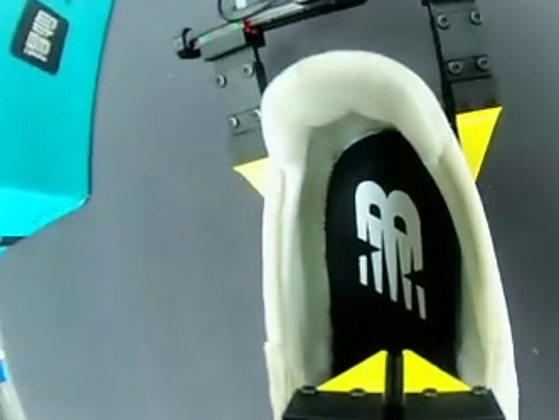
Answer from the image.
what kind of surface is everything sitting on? A plain, smooth grey surface.
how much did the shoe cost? Can't tell from the photo.
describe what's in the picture A white shoe with a black insole sits on a grey surface near yellow-tipped gripper parts, with a teal object at the upper left.
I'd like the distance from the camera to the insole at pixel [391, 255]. Approximately 0.141 metres.
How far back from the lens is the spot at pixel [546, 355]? 0.141 metres or so.
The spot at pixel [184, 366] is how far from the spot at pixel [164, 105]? Somewhere around 0.181 metres.
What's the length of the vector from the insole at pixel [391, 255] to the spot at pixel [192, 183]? That's roughly 0.141 metres.
